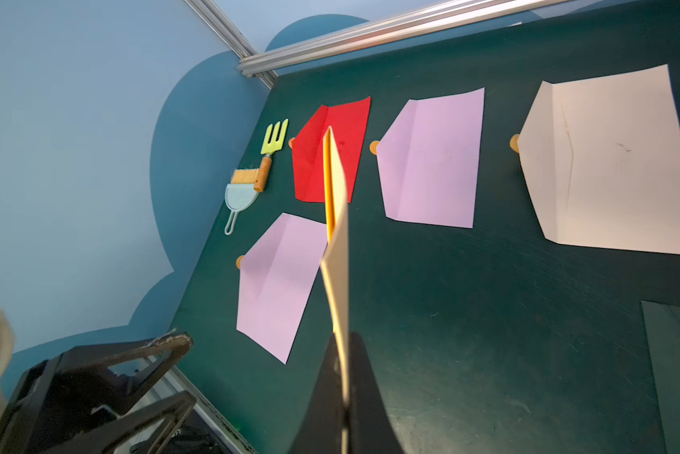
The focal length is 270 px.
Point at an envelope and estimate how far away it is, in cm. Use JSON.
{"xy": [600, 139], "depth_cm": 34.0}
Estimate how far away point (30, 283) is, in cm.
47.6
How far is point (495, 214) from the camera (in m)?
0.368
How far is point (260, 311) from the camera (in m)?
0.503
